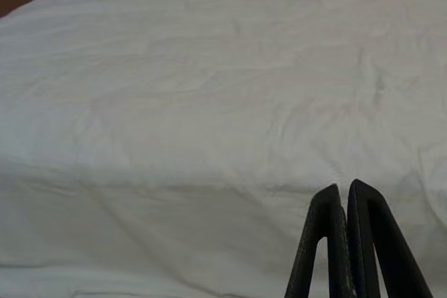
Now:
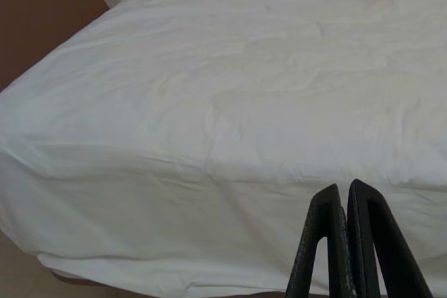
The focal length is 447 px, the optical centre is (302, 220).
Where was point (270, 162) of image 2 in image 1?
[140, 166]
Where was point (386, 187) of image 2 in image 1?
[261, 190]
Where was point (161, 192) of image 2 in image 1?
[33, 198]
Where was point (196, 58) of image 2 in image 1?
[90, 58]
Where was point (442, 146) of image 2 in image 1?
[322, 148]
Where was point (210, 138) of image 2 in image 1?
[80, 142]
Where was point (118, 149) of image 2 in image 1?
out of view
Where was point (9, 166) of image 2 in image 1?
out of view
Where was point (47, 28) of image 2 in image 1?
out of view
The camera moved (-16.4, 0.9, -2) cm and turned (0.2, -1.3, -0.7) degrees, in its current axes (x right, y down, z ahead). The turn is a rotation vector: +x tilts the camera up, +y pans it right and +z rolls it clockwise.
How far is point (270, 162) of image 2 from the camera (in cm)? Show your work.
In image 1: (140, 166)
Lens distortion: small
Corrected for the turn = (140, 166) rotated by (-0.2, 1.3, 0.7) degrees = (152, 166)
Shift in x = 152 - 270 = -118 px
Pixels from centre = 152 - 302 = -150 px
Depth = (focal length * move right - pixels from centre * move ahead) / shift = (447 * (-16.4) - (-150) * (-2)) / (-118) = (-7330.8 - 300) / (-118) = -7630.8 / (-118) = 64.7 cm
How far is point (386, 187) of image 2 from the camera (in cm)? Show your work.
In image 1: (261, 190)
Lens distortion: small
Corrected for the turn = (261, 190) rotated by (-0.2, 1.3, 0.7) degrees = (272, 191)
Shift in x = 272 - 386 = -114 px
Pixels from centre = 272 - 302 = -30 px
Depth = (focal length * move right - pixels from centre * move ahead) / shift = (447 * (-16.4) - (-30) * (-2)) / (-114) = (-7330.8 - 60) / (-114) = -7390.8 / (-114) = 64.8 cm
